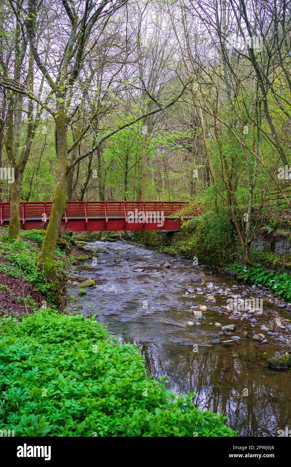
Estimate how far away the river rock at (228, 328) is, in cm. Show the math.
Edges: (221, 327), (235, 327)
Physical size: about 33.7 cm
Apparent size = 235 - 221 = 14 px
Focal length: about 270 px
Depth = focal length * physical size / apparent size = 270 * 33.7 / 14 = 649.9 cm
